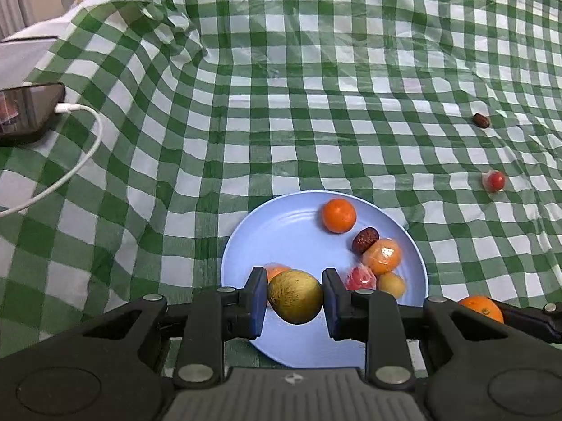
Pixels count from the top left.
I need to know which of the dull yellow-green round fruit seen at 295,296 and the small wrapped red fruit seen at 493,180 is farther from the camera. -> The small wrapped red fruit.
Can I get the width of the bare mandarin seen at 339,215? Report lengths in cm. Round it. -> Roughly 4 centimetres.
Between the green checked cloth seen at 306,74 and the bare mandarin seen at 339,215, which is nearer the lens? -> The bare mandarin.
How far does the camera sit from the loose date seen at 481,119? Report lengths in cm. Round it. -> Roughly 51 centimetres.
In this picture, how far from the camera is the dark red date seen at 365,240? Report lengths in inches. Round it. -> Roughly 13 inches.
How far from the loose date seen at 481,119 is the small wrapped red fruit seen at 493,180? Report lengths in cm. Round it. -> Roughly 16 centimetres.
